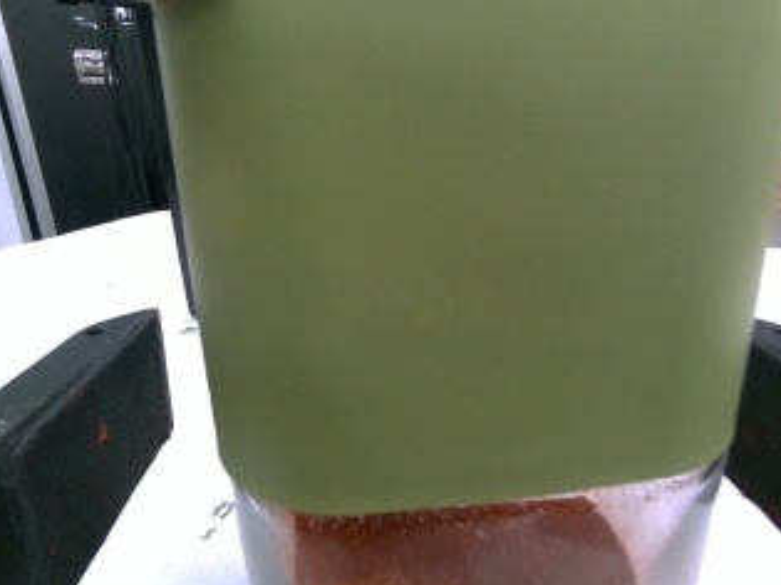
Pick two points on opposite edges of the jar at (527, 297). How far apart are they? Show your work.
Actual size ≈ 5.3 cm
Endpoints: (197, 297), (754, 297)
Size in the image = 754 - 197 = 557 px
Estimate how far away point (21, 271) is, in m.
0.412
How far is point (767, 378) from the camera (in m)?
0.072
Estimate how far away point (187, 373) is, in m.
0.243
